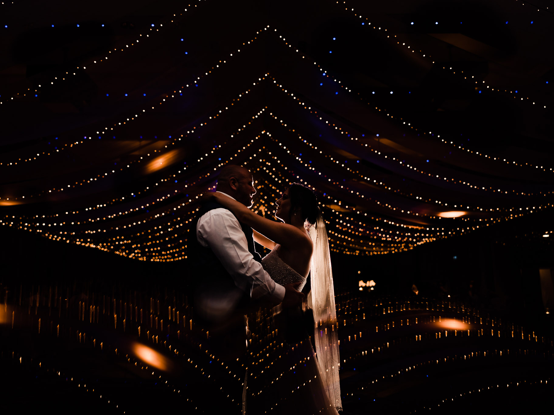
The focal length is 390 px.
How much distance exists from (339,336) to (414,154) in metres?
1.91

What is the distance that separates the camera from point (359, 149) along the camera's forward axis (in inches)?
150

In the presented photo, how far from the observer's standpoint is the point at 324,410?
44.2 inches

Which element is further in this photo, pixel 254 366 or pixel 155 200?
pixel 155 200

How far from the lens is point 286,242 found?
6.94ft

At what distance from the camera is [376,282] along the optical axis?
45.9 feet

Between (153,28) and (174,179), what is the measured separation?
2.19 meters

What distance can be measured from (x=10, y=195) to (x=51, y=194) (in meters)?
0.42

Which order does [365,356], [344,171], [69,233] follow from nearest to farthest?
[365,356]
[344,171]
[69,233]

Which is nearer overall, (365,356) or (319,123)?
(365,356)

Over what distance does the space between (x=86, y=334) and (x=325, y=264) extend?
5.63 ft

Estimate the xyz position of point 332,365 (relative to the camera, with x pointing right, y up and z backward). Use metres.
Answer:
(0.24, -0.69, -1.69)

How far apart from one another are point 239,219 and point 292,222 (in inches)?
26.2

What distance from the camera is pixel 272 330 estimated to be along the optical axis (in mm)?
2754

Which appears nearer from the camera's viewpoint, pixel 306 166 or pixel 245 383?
pixel 245 383

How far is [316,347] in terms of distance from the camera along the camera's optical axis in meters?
1.98

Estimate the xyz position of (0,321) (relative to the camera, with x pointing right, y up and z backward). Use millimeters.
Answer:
(-2591, -1070, -3563)

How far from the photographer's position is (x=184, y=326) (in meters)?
3.35

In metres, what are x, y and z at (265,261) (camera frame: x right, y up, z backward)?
(-0.07, -0.31, -2.27)

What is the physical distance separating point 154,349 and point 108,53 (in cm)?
191

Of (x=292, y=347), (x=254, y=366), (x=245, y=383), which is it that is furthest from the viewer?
(x=292, y=347)

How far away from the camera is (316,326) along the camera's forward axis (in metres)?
2.50

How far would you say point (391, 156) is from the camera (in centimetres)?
386
